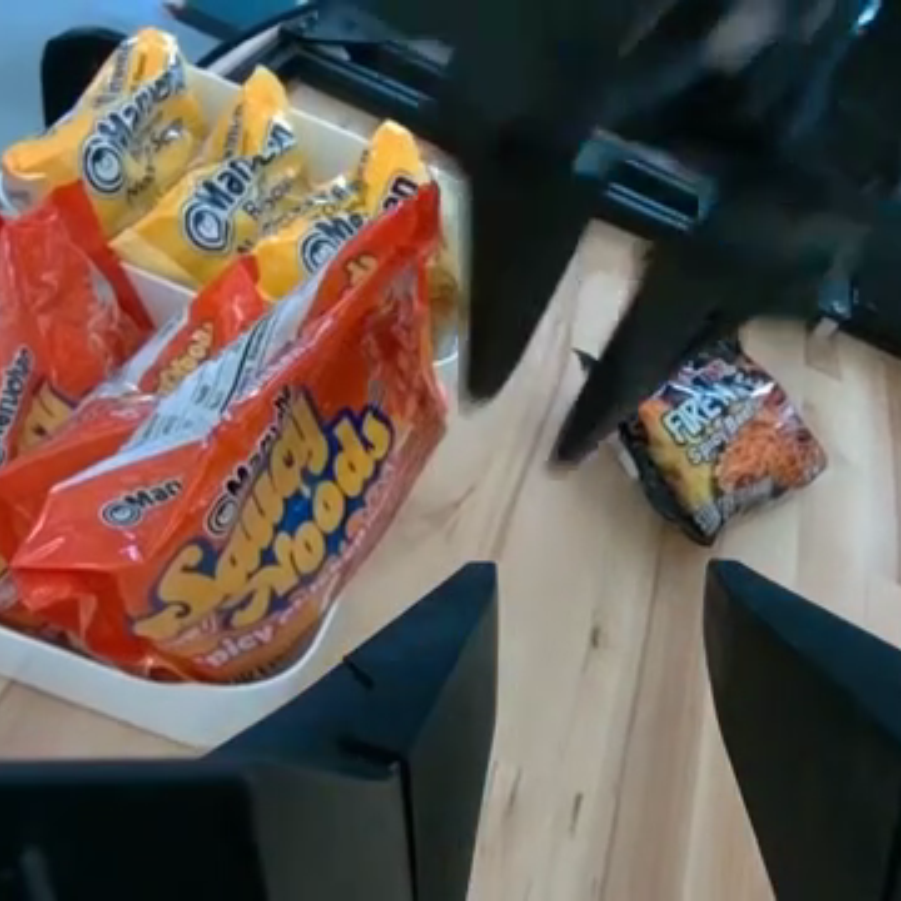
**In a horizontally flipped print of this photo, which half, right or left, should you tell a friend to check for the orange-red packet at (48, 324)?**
right

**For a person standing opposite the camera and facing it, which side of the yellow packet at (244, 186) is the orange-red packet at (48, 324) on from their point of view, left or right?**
right

